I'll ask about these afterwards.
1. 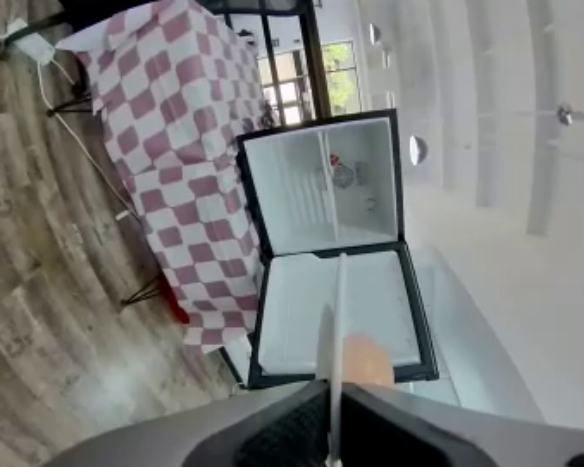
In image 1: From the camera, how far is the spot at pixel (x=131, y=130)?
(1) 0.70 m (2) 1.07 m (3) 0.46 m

1

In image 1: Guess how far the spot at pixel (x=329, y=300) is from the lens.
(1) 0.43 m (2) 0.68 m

2

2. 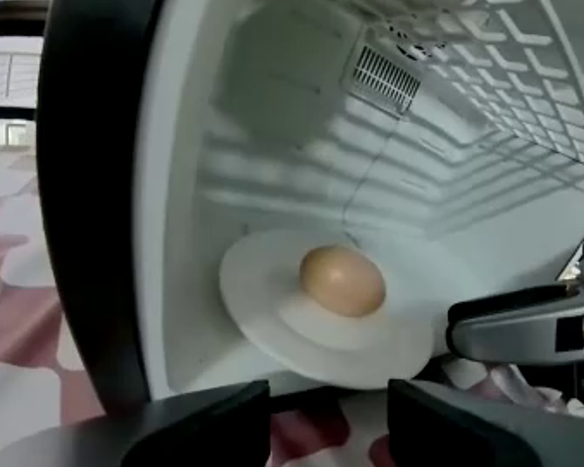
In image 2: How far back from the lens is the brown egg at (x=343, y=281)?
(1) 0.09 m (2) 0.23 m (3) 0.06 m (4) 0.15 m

4

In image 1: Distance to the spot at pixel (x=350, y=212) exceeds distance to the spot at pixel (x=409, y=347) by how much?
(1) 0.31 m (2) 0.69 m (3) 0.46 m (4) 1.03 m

3

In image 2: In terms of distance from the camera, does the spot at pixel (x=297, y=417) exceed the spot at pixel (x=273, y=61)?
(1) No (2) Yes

1

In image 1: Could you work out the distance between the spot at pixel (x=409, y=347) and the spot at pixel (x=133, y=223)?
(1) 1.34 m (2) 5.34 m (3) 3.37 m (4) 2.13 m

1

